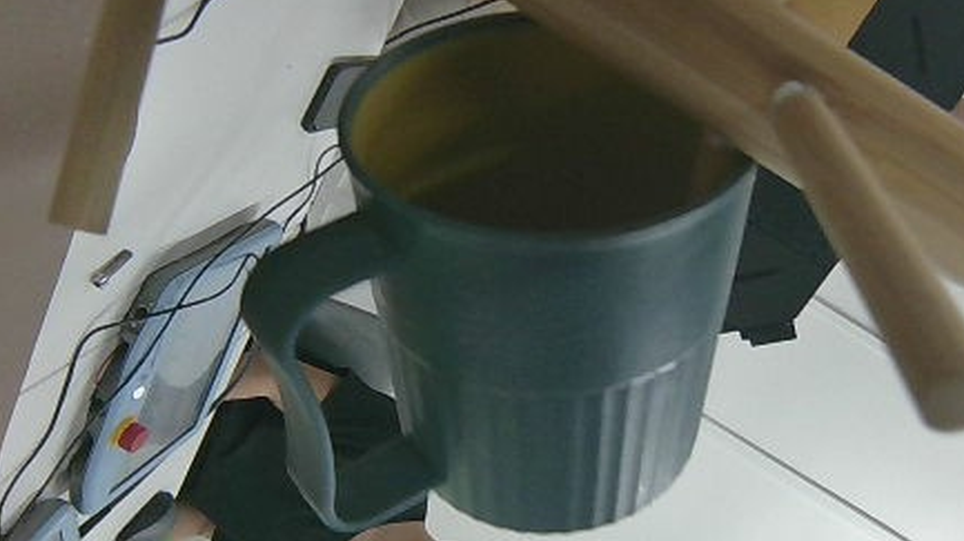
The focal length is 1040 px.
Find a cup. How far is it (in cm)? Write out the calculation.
Location: (459, 134)
Edges: (333, 222), (698, 417)
Size in pixels = √((698 - 333)² + (417 - 222)²) = 414 px
True size ≈ 8.0 cm
Distance = focal length × true size / size in pixels = 1040 × 8.0 / 414 = 20.1 cm
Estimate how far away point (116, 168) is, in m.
0.180
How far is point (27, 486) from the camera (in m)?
0.933
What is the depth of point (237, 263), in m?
1.026
